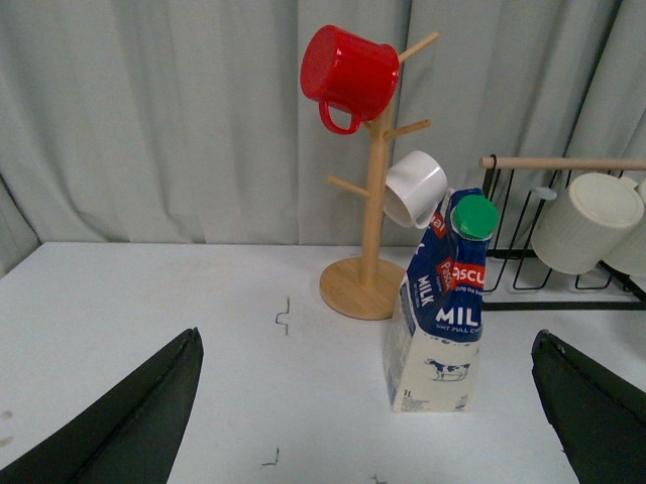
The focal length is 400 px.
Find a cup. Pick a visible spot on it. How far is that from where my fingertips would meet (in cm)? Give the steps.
Where the fingertips would meet: at (358, 333), depth ≈ 10.2 cm
Cup: at (416, 180), depth ≈ 45.9 cm
Forward = object depth - fingertip depth = 45.9 - 10.2 = 35.7 cm
Right of the fingertips ≈ 9.7 cm
Down from the fingertips ≈ -9.8 cm
Total distance = √(forward² + right² + down²) = √(35.7² + 9.7² + (-9.8)²) = 38.3 cm
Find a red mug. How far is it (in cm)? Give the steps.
Position in the image: (348, 71)
Opposite edges: (329, 129), (361, 37)
Span in pixels = √((361 - 329)² + (129 - 37)²) = 97 px
Real span ≈ 8.2 cm
Distance from the camera = focal length · real span / span in pixels = 400 · 8.2 / 97 = 33.8 cm
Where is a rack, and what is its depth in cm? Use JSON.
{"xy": [557, 168], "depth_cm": 48.1}
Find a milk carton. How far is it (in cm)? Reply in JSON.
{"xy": [431, 350], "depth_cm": 31.4}
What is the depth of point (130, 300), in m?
0.51
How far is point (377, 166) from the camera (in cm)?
43.3
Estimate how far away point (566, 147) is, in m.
0.54
